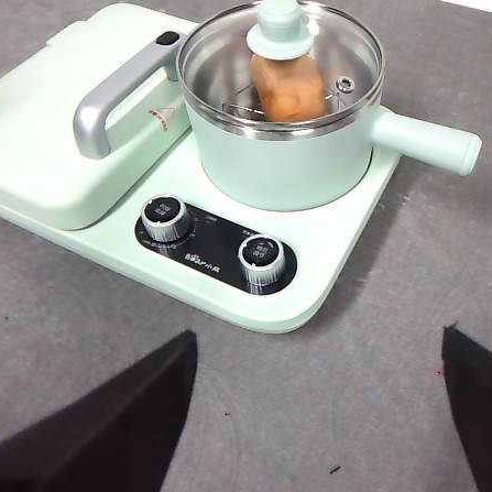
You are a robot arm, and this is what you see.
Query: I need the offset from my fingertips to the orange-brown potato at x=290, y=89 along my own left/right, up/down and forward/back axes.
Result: 2.2 cm to the left; 3.3 cm up; 27.9 cm forward
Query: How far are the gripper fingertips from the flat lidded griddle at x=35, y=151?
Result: 36.0 cm
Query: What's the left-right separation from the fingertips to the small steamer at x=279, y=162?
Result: 3.0 cm to the left
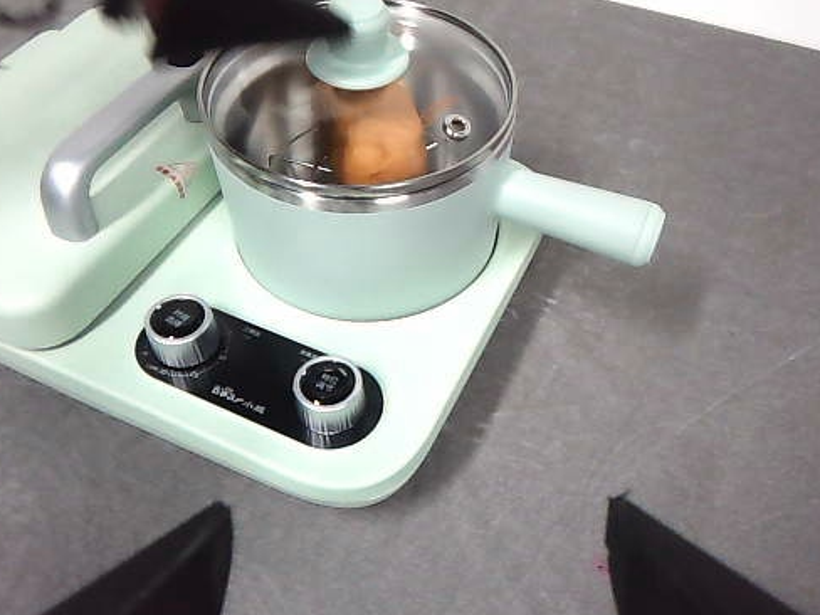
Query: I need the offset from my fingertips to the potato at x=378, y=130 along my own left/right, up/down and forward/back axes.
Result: 2.0 cm to the left; 3.5 cm up; 28.0 cm forward
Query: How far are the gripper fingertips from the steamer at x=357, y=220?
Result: 23.9 cm
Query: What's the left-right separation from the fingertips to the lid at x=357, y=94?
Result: 3.0 cm to the left
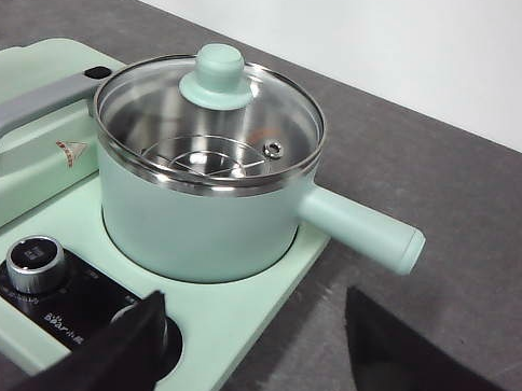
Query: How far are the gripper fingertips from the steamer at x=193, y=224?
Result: 17.6 cm
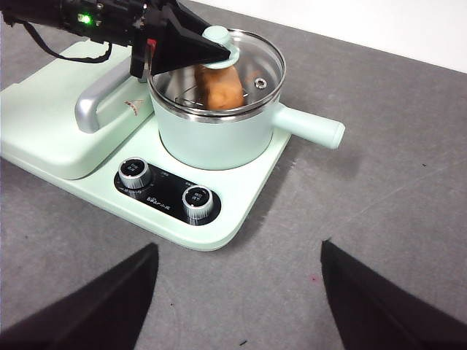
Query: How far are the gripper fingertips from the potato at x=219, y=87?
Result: 28.4 cm
